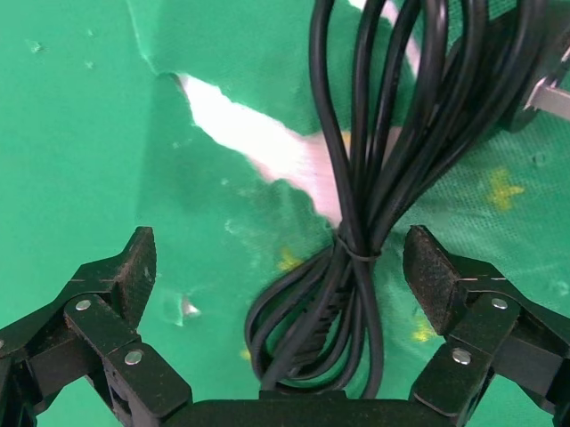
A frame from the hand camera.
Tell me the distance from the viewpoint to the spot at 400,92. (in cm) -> 15.2 centimetres.
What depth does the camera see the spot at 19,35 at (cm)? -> 18.8 centimetres.
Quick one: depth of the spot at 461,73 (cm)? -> 12.7 centimetres.
